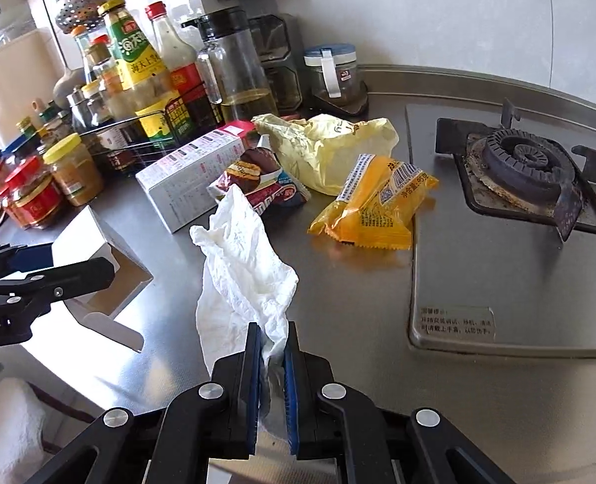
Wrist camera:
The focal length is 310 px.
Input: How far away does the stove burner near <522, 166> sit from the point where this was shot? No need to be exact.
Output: 9 inches
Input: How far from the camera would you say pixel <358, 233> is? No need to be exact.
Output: 9 inches
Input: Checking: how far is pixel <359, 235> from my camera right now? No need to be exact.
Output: 9 inches
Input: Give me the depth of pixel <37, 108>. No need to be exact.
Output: 17 inches
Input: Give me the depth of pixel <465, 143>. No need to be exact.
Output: 11 inches
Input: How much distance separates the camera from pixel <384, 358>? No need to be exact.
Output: 7 inches
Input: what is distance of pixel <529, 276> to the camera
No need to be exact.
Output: 7 inches
